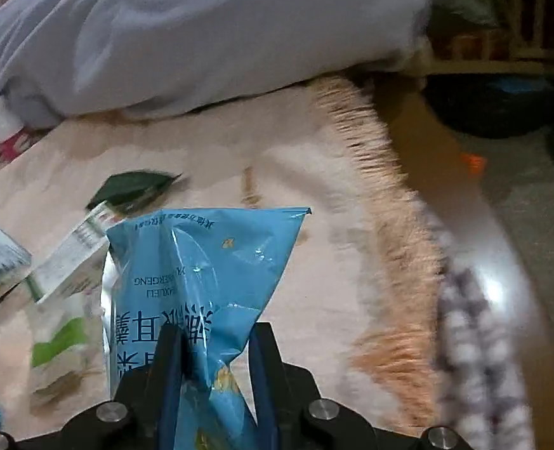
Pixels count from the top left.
What distance separates the white-and-green packet at <65, 296> from the camera, in centimetres? A rough figure will do. Say it as you would aloud. Write missing for anything that's not in the picture.
Twenty-seven centimetres.
Find the blue snack bag and give the pixel. Write missing for anything that's not in the picture.
<204, 277>
The dark green wrapper at <134, 188> from the surface at <331, 162>, distance, in centimetres? A rough figure will do. Say it as you would aloud. Write missing for anything that's not in the picture.
Seventeen centimetres.
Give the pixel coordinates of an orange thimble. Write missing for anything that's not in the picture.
missing
